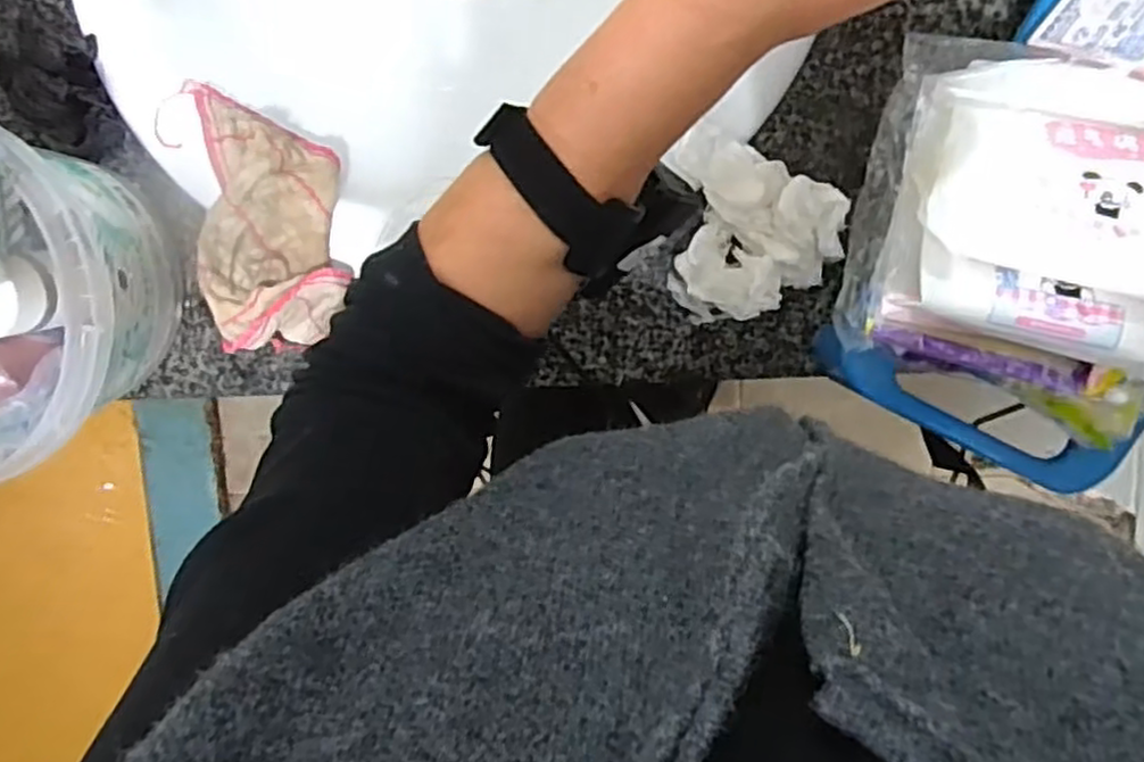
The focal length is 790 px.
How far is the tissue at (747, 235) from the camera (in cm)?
49.6
